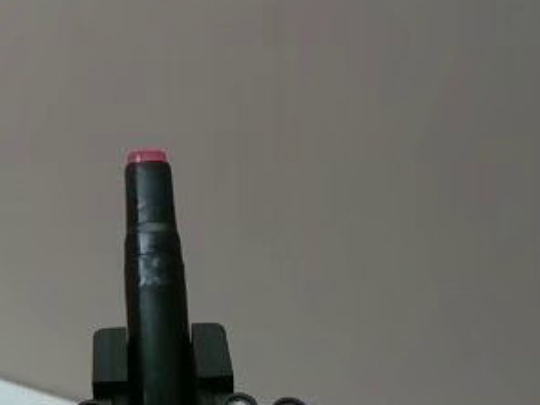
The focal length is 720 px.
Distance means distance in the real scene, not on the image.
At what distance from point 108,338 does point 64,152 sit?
321 mm

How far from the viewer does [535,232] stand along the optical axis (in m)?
0.370

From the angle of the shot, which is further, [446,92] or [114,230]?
[114,230]

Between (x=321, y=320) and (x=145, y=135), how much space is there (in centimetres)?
14.8

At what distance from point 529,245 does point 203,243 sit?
0.175 metres

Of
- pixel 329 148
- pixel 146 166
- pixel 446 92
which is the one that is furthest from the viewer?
pixel 329 148

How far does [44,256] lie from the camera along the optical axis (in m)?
0.488

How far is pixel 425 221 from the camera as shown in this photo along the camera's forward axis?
1.267 feet

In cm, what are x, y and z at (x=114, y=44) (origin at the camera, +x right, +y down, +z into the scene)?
(-9.2, -9.4, 41.6)

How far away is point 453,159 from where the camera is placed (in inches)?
14.62

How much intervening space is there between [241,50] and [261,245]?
0.113 m

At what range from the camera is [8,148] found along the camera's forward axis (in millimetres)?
470

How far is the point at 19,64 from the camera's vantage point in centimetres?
44.5

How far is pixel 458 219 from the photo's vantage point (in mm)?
381

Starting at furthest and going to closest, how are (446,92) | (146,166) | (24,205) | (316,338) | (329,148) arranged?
(24,205)
(316,338)
(329,148)
(446,92)
(146,166)

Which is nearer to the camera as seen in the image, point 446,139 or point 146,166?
point 146,166

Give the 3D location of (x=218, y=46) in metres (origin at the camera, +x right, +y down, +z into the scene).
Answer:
(-0.029, -0.086, 0.394)

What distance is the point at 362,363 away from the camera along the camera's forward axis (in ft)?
1.397

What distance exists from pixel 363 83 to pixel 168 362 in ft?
0.828

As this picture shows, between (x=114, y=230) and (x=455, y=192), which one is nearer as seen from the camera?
(x=455, y=192)

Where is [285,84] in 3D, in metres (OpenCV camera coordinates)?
(0.008, -0.063, 0.388)

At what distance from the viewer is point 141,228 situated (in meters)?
0.166

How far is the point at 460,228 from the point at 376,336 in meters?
0.079
